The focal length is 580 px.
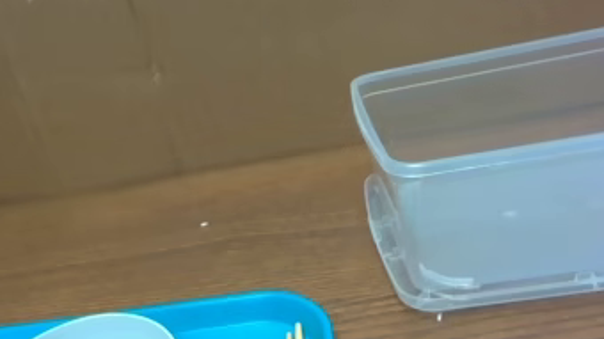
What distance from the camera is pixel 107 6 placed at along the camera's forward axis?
56.1 centimetres

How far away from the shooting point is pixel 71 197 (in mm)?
643

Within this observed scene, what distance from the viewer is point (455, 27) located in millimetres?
589

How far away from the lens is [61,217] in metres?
0.604

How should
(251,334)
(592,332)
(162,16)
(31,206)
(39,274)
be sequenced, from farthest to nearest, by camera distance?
1. (31,206)
2. (162,16)
3. (39,274)
4. (251,334)
5. (592,332)

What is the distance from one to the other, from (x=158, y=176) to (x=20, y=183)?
170 millimetres

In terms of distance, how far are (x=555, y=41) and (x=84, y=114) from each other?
0.455 metres

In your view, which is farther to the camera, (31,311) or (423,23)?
(423,23)

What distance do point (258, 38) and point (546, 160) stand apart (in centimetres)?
33.4

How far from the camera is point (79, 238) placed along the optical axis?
21.77 inches

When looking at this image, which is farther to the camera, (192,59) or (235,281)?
(192,59)

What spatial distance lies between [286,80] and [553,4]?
260mm

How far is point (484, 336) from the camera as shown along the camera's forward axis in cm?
35.8

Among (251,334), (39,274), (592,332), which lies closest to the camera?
(592,332)

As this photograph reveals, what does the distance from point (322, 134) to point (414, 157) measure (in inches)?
5.74

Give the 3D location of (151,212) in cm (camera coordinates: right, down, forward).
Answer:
(-15.6, 4.4, 58.1)

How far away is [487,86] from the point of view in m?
0.491

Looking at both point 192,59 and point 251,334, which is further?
point 192,59

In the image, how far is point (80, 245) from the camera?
537 millimetres

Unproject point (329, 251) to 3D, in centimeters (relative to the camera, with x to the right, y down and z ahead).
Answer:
(2.0, 6.6, 46.6)

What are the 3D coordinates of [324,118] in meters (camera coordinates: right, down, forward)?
(0.021, -0.054, 0.624)

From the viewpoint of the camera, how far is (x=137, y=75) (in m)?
0.594

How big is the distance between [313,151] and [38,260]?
30.8 cm
